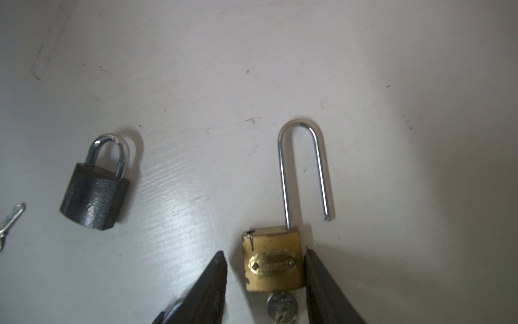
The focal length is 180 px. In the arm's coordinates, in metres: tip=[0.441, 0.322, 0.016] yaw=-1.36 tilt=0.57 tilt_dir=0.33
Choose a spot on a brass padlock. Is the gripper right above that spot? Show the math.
Brass padlock: pixel (273, 263)
Where the gripper would land: (263, 261)
Gap right in the picture ≈ 0.005 m
Gap up in the picture ≈ 0.001 m
Picture right, in the arm's axes = (cos(yaw), sin(yaw)) = (cos(-1.36), sin(-1.36)) = (0.209, -0.978)
Picture up, in the arm's axes = (-sin(yaw), cos(yaw)) = (0.978, 0.209)
Move = gap right × picture right + gap up × picture up = 0.005 × (0.209, -0.978) + 0.001 × (0.978, 0.209) = (0.002, -0.005) m
Goal = tip + move = (0.441, 0.322) + (0.002, -0.005) = (0.443, 0.317) m
Length of the move = √(0.002² + (-0.005)²) = 0.005 m
Lined up (within 0.02 m)? 0.005 < 0.02, so yes
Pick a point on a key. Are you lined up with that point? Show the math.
Key: pixel (281, 304)
Where the gripper would land: (263, 261)
Gap right in the picture ≈ 0.009 m
Gap up in the picture ≈ -0.021 m
Picture right, in the arm's axes = (cos(yaw), sin(yaw)) = (cos(-1.36), sin(-1.36)) = (0.209, -0.978)
Picture up, in the arm's axes = (-sin(yaw), cos(yaw)) = (0.978, 0.209)
Move = gap right × picture right + gap up × picture up = 0.009 × (0.209, -0.978) + (-0.021) × (0.978, 0.209) = (-0.019, -0.013) m
Goal = tip + move = (0.441, 0.322) + (-0.019, -0.013) = (0.422, 0.309) m
Length of the move = √((-0.019)² + (-0.013)²) = 0.023 m
Lined up (within 0.02 m)? 0.023 ≥ 0.02, so no
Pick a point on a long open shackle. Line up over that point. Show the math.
Long open shackle: pixel (282, 168)
Where the gripper would land: (263, 261)
Gap right in the picture ≈ 0.011 m
Gap up in the picture ≈ 0.046 m
Picture right, in the arm's axes = (cos(yaw), sin(yaw)) = (cos(-1.36), sin(-1.36)) = (0.209, -0.978)
Picture up, in the arm's axes = (-sin(yaw), cos(yaw)) = (0.978, 0.209)
Move = gap right × picture right + gap up × picture up = 0.011 × (0.209, -0.978) + 0.046 × (0.978, 0.209) = (0.047, -0.001) m
Goal = tip + move = (0.441, 0.322) + (0.047, -0.001) = (0.488, 0.321) m
Length of the move = √(0.047² + (-0.001)²) = 0.047 m
Already lined up (within 0.02 m)? 0.047 ≥ 0.02, so no
